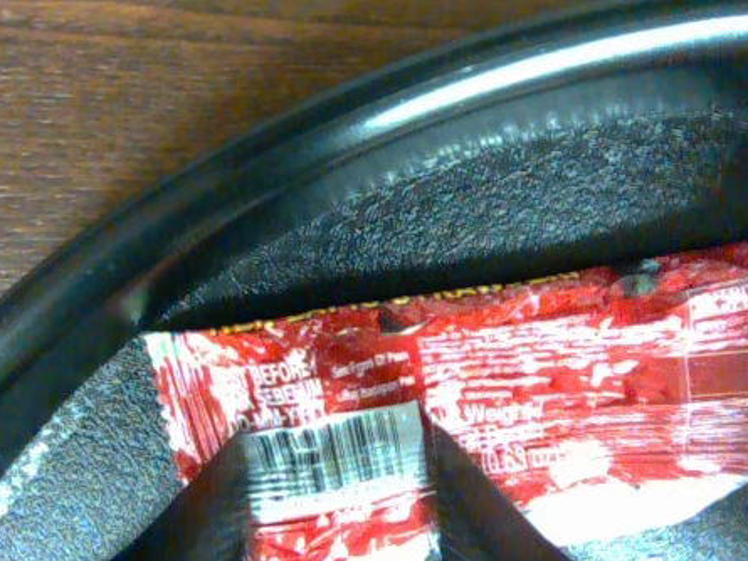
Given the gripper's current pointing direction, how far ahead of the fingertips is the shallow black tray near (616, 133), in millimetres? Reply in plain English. To be level with the shallow black tray, the gripper must still advance 18 millimeters.
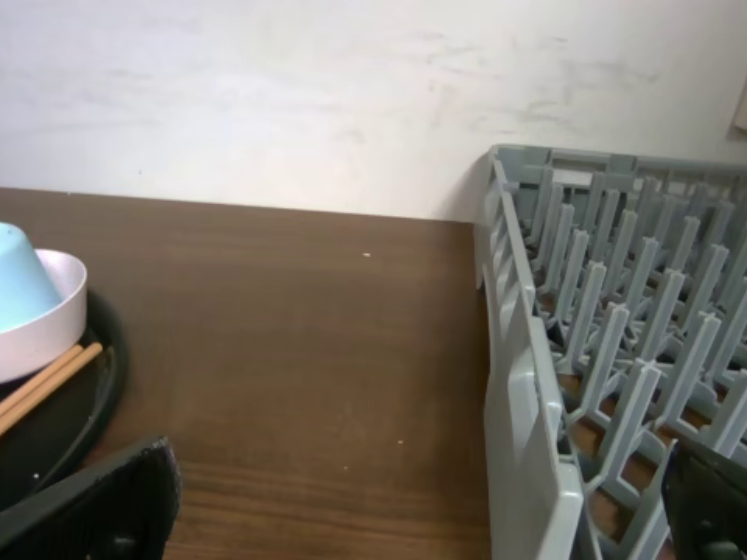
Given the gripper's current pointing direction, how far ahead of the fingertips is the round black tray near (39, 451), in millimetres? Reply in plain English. To be level with the round black tray, the gripper must still advance 152 millimeters.
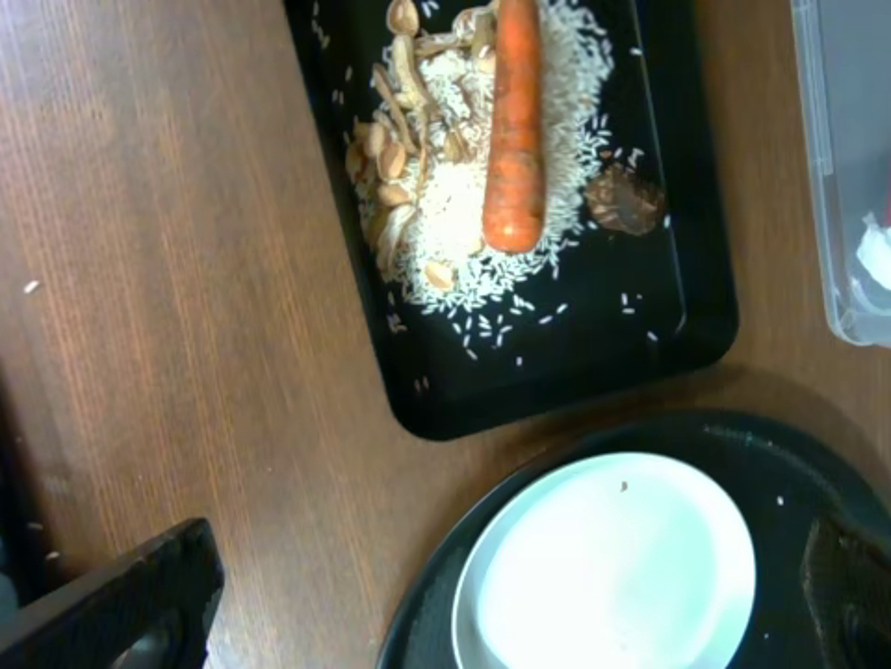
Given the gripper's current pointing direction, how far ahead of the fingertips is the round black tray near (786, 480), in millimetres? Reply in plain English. To be level with the round black tray near (786, 480), the gripper must still advance 234 millimeters.
